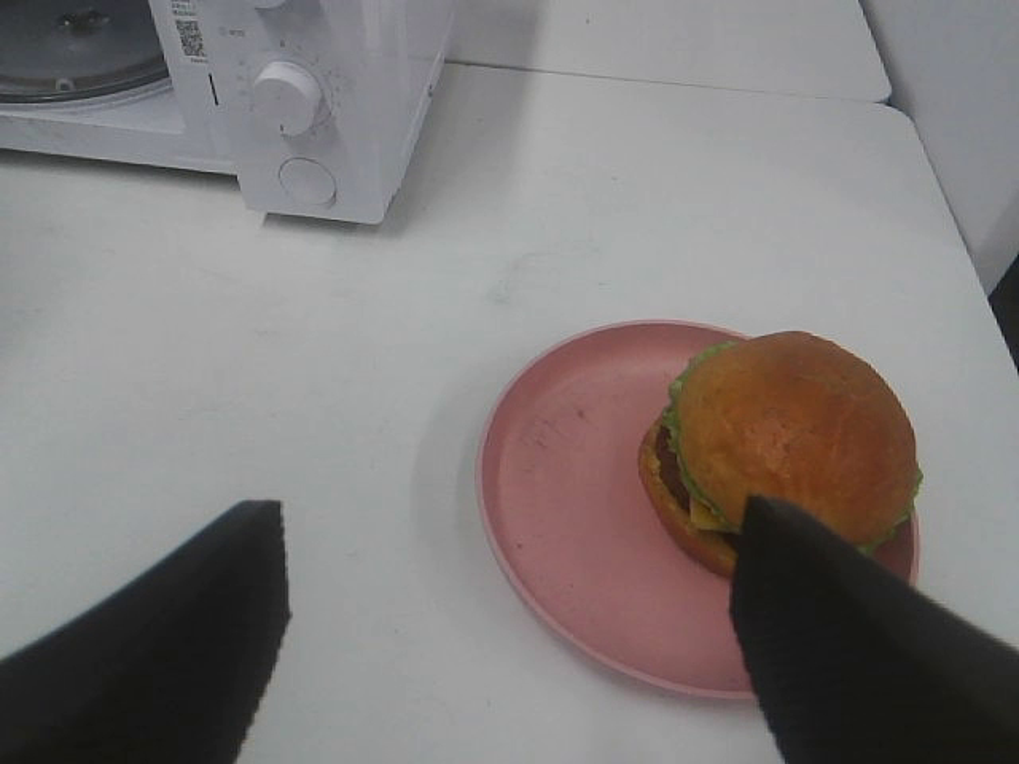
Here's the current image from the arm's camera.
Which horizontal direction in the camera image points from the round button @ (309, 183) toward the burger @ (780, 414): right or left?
right
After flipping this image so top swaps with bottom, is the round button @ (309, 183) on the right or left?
left
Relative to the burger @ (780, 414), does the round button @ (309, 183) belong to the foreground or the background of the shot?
the background
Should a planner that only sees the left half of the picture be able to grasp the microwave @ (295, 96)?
yes
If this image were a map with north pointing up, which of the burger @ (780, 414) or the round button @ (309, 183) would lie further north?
the round button
